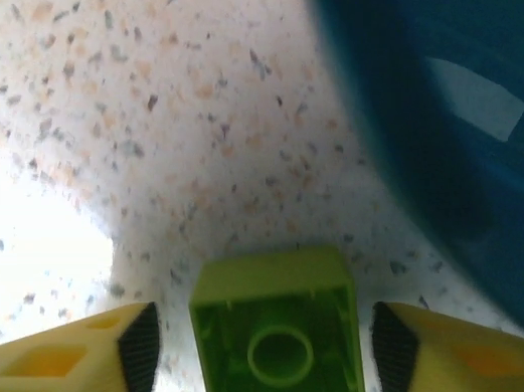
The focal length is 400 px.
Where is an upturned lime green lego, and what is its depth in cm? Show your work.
Pixel: (278, 334)
Edges: (197, 344), (357, 328)
Apparent size = √((357 − 197)² + (344 − 328)²) = 161 px
Real size ≈ 3.2 cm
Distance from the camera = focal length × real size ÷ apparent size = 400 × 3.2 ÷ 161 = 8.0 cm
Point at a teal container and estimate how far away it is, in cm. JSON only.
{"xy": [460, 82], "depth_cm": 8.7}
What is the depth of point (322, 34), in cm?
8.7
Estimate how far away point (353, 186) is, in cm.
9.4
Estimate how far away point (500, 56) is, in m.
0.085
